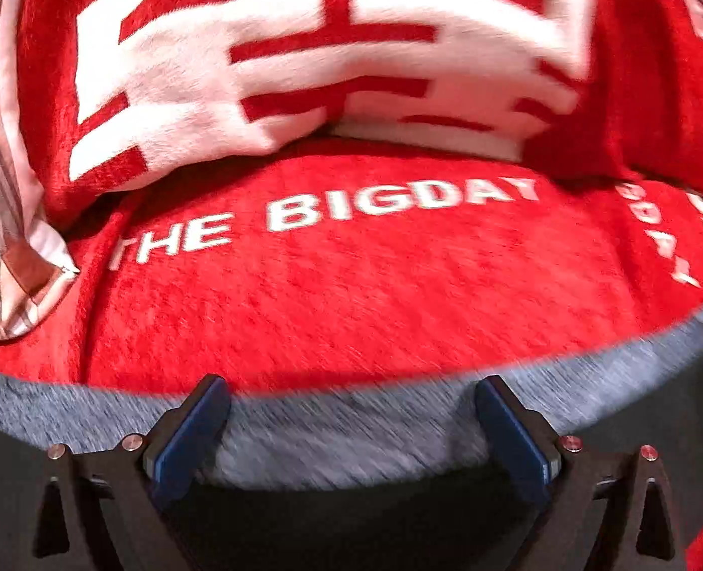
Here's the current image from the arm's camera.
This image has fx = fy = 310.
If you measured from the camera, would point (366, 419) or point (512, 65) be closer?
Point (366, 419).
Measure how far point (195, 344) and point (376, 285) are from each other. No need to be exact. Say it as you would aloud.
Ninety-one millimetres.
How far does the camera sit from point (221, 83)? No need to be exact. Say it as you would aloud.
One hundred thirty-four millimetres.
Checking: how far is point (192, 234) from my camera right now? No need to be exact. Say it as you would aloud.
One hundred sixty-five millimetres.
